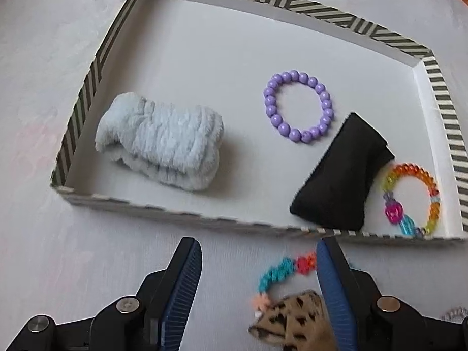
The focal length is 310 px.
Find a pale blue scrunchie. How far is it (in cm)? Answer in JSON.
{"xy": [161, 141], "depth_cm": 17.9}
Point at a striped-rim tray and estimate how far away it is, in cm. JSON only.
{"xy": [301, 9], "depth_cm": 29.3}
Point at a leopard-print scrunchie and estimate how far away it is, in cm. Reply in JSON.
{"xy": [301, 327], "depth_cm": 14.3}
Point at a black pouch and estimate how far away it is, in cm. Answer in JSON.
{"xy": [341, 174], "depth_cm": 20.7}
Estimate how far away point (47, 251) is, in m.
0.166
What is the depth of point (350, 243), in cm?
21.8
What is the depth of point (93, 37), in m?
0.244
